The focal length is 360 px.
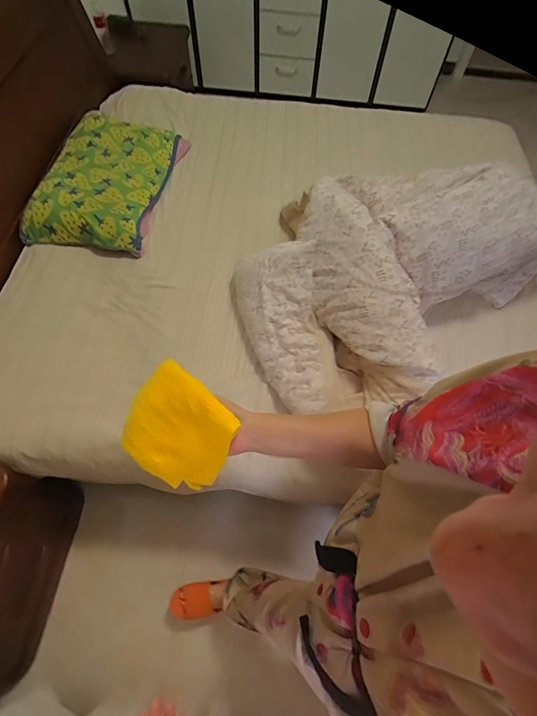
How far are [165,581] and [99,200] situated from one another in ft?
4.295

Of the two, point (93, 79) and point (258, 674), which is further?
point (93, 79)

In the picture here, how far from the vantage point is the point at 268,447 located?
0.512 meters

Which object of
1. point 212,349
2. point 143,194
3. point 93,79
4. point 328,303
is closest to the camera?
point 328,303

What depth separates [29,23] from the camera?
132.6cm

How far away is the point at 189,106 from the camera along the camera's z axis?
5.340ft

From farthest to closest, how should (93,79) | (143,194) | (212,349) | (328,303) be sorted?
1. (93,79)
2. (143,194)
3. (212,349)
4. (328,303)

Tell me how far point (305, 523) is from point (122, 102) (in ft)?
6.566

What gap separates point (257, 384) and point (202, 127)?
1.326 m

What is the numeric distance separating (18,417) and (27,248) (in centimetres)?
62.6

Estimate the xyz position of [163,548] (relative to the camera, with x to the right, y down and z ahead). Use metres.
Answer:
(-0.362, 0.660, 1.252)

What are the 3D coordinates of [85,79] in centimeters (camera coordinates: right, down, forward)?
(-79.4, -121.1, 157.6)

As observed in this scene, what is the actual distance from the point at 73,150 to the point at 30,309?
648 mm

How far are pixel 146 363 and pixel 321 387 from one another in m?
0.534

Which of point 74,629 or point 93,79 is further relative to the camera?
point 93,79

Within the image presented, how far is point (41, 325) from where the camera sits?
44.49 inches

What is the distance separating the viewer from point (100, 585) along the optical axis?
1.148 m

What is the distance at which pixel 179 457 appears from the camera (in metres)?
0.527

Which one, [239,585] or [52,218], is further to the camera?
[52,218]

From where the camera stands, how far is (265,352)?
1.041 meters

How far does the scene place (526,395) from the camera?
254 mm

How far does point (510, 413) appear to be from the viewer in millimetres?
256

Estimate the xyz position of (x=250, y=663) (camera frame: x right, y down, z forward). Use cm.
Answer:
(-5.5, 93.5, 110.8)
